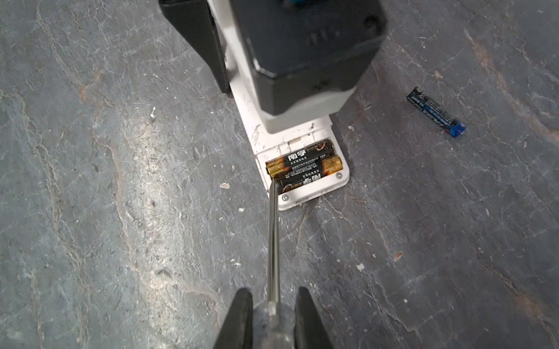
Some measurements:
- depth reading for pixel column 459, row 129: 18.0 cm.
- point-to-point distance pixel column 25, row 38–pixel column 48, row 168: 10.8 cm.
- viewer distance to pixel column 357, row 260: 17.2 cm.
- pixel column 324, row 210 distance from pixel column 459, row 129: 10.7 cm.
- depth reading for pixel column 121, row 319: 16.3 cm.
